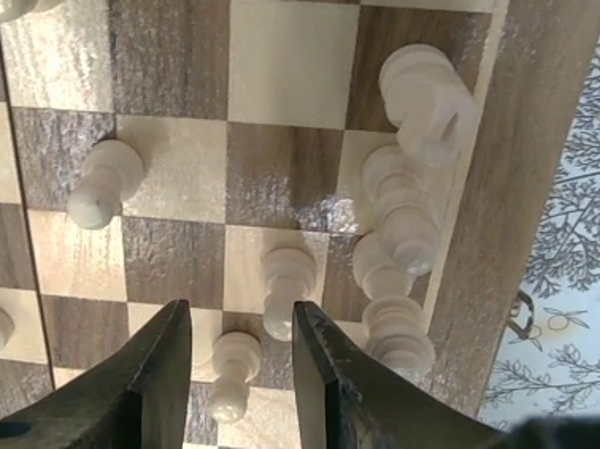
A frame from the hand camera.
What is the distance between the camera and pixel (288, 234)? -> 7 inches
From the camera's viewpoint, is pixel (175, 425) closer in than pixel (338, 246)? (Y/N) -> Y
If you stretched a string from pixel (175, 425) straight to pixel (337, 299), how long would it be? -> 3 inches
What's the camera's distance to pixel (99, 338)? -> 8 inches
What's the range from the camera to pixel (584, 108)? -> 7 inches
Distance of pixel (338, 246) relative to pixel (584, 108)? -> 3 inches
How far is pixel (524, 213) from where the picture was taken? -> 7 inches
